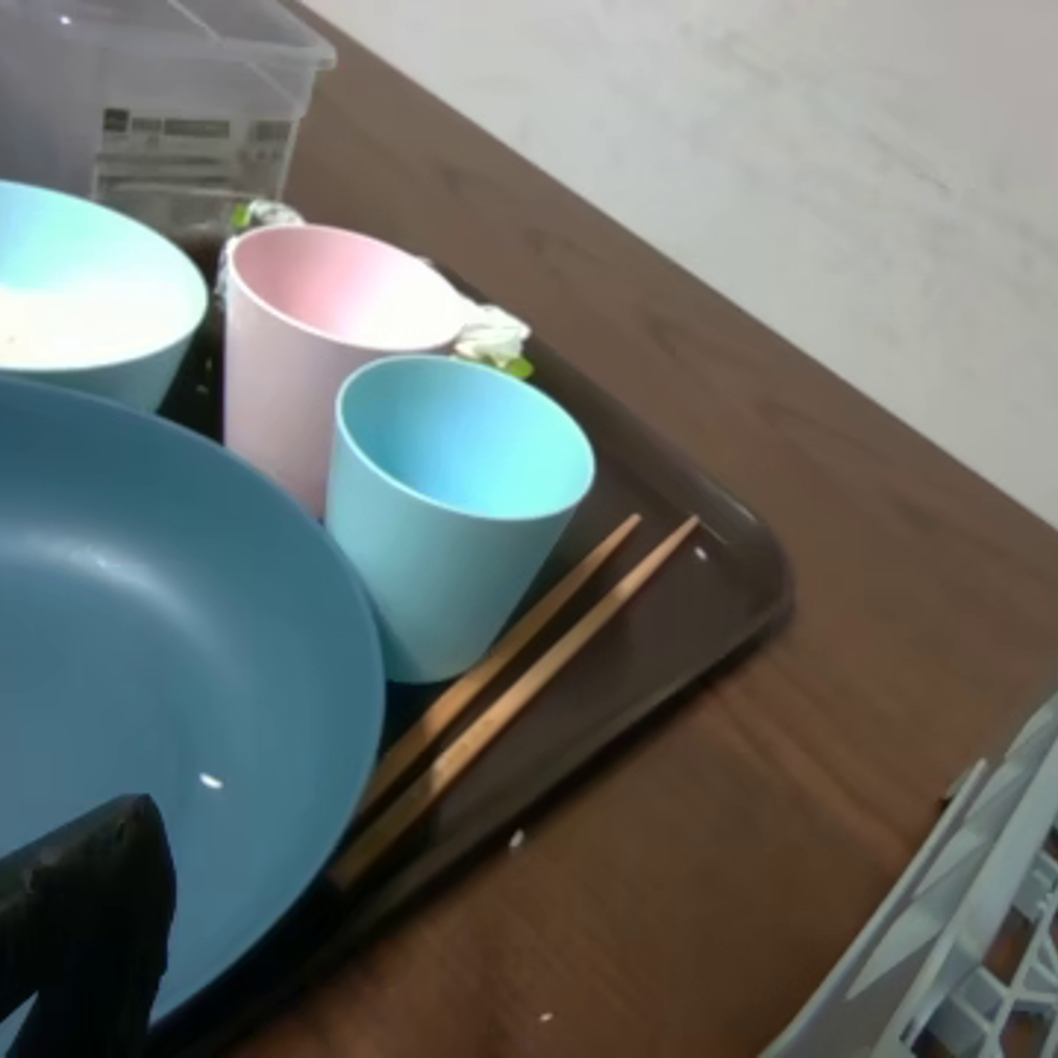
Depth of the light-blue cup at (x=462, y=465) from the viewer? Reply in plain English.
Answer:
From where the picture was taken, the light-blue cup at (x=462, y=465) is about 314 millimetres away.
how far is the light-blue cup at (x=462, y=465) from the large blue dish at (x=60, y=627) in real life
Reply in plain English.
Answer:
Straight-line distance, the large blue dish at (x=60, y=627) to the light-blue cup at (x=462, y=465): 124 millimetres.
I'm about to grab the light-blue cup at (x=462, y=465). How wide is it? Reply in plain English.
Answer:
The real width of the light-blue cup at (x=462, y=465) is roughly 66 millimetres.
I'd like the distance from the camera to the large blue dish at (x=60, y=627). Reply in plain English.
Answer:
The depth at the large blue dish at (x=60, y=627) is 265 millimetres.
